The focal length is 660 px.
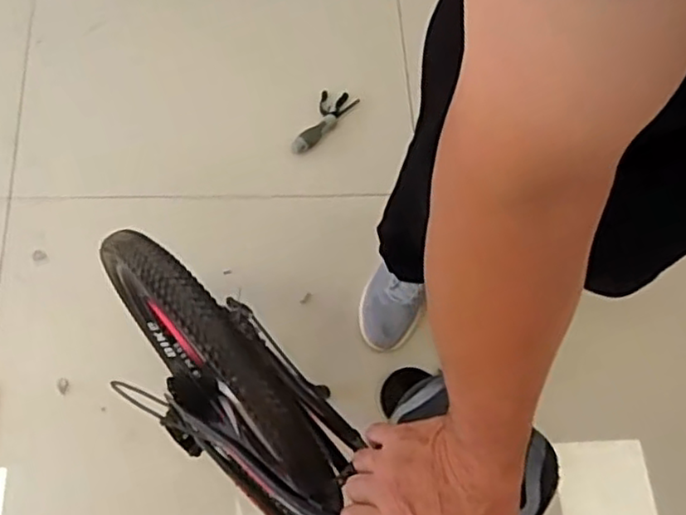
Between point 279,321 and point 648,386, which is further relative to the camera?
point 648,386

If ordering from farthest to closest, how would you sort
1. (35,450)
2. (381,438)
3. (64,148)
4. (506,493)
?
1. (64,148)
2. (35,450)
3. (381,438)
4. (506,493)

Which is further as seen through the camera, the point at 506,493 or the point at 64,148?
the point at 64,148

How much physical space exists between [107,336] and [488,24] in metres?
1.082

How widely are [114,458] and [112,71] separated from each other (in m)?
0.808

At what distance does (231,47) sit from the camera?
1474 millimetres

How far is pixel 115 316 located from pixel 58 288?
12.0cm

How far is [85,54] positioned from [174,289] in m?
0.925

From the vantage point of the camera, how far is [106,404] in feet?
3.787

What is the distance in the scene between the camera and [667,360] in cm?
149.5

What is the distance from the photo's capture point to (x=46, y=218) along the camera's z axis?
48.79 inches

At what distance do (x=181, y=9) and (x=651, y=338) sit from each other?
128.9 cm

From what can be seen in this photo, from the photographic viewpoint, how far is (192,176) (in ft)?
4.330

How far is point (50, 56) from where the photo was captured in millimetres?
1399

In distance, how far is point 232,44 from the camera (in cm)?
147.7

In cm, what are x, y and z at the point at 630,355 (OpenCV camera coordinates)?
(63.1, 21.7, 151.4)

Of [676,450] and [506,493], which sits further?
[676,450]

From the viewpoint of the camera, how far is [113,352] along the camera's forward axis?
1177 mm

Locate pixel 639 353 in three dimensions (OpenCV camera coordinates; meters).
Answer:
(0.651, 0.211, 1.512)

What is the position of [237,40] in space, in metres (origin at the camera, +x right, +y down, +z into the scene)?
(-0.238, -0.489, 1.476)

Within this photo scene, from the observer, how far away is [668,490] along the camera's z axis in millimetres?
1377

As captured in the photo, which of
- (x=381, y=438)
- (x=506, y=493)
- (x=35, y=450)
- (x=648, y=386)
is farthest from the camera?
(x=648, y=386)

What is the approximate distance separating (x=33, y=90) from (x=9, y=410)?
2.201 feet
